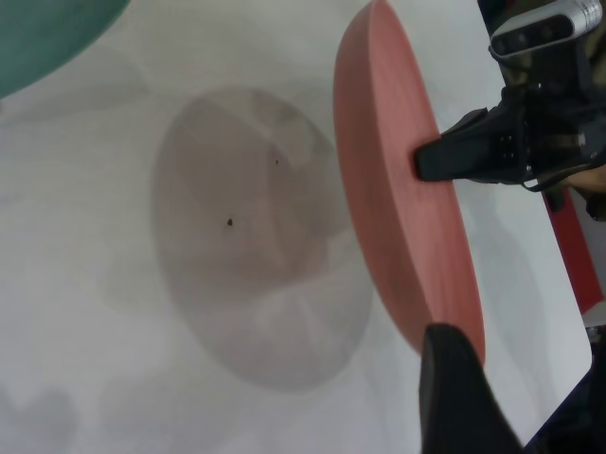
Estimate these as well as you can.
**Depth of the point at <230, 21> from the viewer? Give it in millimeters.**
318 millimeters from the camera.

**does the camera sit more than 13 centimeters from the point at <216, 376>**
yep

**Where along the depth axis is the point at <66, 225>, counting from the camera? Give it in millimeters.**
About 241 millimeters.

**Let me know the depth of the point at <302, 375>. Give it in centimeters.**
Roughly 30.0 centimeters from the viewpoint.

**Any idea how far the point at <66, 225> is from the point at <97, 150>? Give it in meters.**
It's about 0.037 meters.

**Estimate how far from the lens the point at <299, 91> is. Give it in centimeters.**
Estimated at 34.0 centimeters.

